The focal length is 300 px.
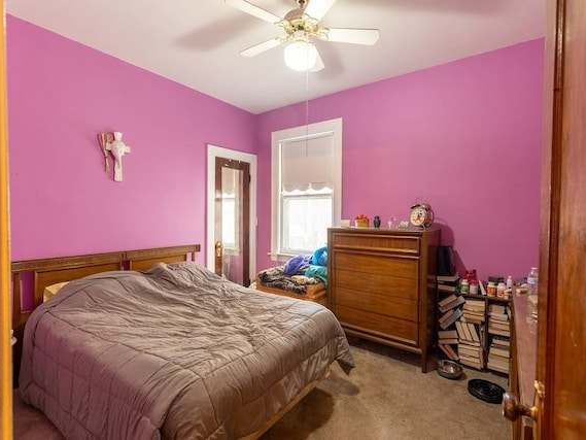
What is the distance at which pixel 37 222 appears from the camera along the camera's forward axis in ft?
7.75

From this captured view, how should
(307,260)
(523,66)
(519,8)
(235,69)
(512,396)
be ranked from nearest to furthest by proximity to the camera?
(512,396)
(519,8)
(523,66)
(235,69)
(307,260)

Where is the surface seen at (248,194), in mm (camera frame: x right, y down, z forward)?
(-616, -361, 4153)

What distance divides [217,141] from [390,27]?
230 cm

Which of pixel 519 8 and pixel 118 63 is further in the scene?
pixel 118 63

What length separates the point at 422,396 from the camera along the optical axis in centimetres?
219

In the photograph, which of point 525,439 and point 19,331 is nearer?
point 525,439

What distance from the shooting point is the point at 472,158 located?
2684 millimetres

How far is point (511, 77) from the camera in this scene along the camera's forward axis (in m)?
2.49

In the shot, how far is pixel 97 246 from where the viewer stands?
106 inches

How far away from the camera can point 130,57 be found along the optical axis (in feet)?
9.16

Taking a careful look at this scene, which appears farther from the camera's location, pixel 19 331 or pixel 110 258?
pixel 110 258

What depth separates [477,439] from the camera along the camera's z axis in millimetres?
1773

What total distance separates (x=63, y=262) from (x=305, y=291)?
2.11m

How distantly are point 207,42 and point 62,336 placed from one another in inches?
95.3

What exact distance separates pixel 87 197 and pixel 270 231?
2148 millimetres

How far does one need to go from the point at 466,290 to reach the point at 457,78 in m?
1.96

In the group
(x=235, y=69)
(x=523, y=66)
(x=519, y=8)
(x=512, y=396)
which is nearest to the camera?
(x=512, y=396)

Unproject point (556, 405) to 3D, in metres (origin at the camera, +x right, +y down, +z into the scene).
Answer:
(0.45, 0.32, 0.49)

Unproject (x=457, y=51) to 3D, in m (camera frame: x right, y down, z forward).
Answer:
(1.47, -1.50, 2.59)

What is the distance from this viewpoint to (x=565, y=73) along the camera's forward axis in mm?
482

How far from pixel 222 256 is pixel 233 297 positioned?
1.42 meters

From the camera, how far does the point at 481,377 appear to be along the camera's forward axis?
2.41 m
